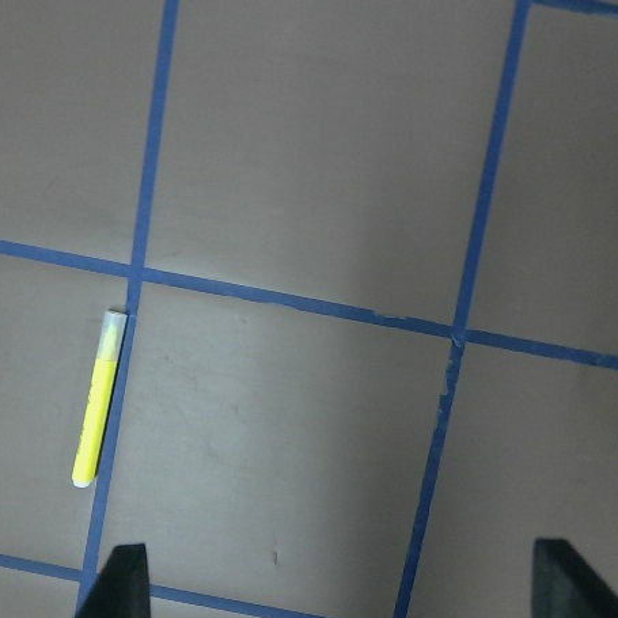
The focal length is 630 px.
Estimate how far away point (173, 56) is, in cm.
44.6
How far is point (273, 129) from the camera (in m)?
0.45
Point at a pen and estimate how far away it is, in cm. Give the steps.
Position in the image: (113, 319)
Edge pixels: (81, 487), (116, 311)
Apparent span = √((116 - 81)² + (487 - 311)²) = 179 px
True span ≈ 13.4 cm
Depth = focal length × true span / apparent span = 630 × 13.4 / 179 = 47.2 cm
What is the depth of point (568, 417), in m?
0.47
